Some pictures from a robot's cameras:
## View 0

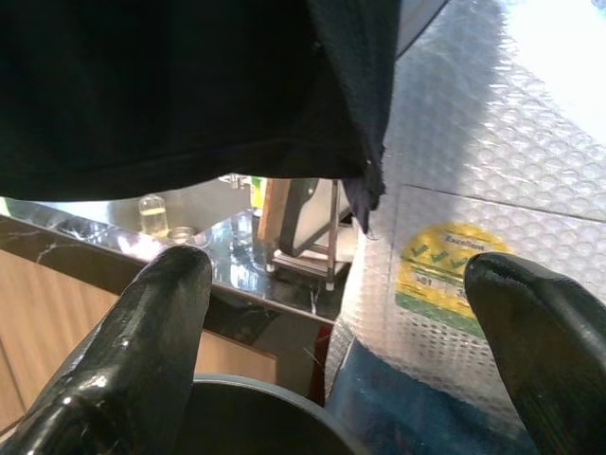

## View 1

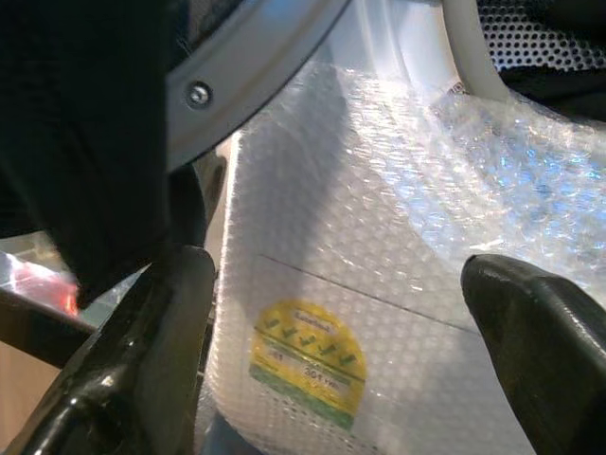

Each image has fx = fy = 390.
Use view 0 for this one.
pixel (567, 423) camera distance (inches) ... 2.6
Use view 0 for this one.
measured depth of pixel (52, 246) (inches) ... 31.9
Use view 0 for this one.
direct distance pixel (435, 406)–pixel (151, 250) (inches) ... 21.7
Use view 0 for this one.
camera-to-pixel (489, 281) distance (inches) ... 3.5
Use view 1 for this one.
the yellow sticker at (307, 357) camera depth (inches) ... 9.8
